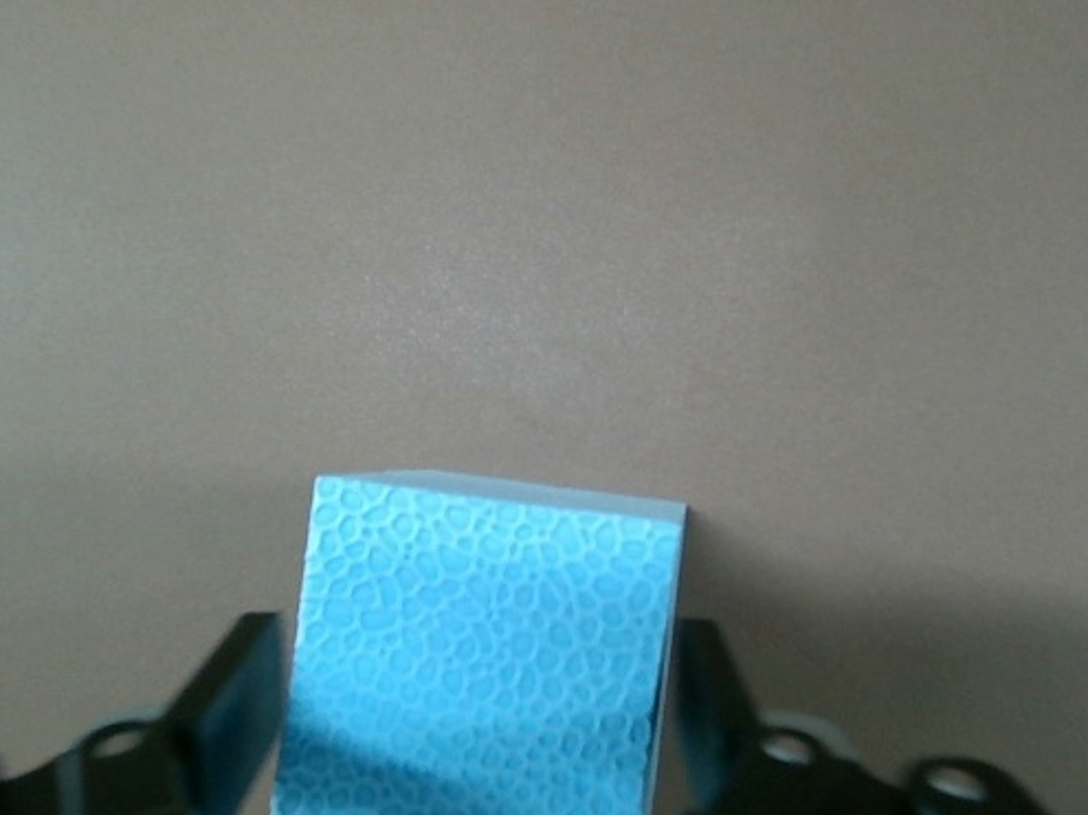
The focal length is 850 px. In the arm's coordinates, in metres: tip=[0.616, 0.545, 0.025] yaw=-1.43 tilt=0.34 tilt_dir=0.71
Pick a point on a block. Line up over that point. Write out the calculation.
Block: at (482, 668)
Where the gripper would land: (485, 651)
Error right in the image: about 0.007 m
Error up in the image: about 0.002 m
Image right, in the arm's axes = (cos(yaw), sin(yaw)) = (cos(-1.43), sin(-1.43)) = (0.140, -0.990)
Image up, in the arm's axes = (-sin(yaw), cos(yaw)) = (0.990, 0.140)
Move = error right * image right + error up * image up = 0.007 * (0.140, -0.990) + 0.002 * (0.990, 0.140) = (0.003, -0.007) m
Target = tip + move = (0.616, 0.545) + (0.003, -0.007) = (0.619, 0.538) m
Distance to move = sqrt(0.003^2 + (-0.007)^2) = 0.008 m
Already lined up (within 0.02 m)? 0.008 < 0.02, so yes
